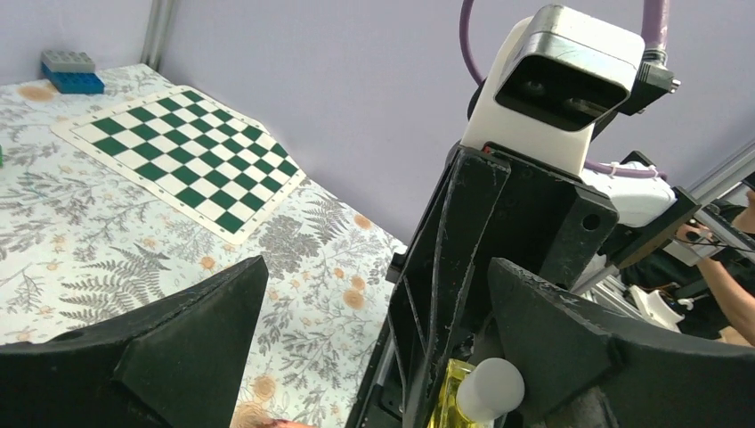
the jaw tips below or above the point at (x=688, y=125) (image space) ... below
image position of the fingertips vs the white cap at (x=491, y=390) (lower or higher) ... higher
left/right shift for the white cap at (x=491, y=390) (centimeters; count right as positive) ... 3.7
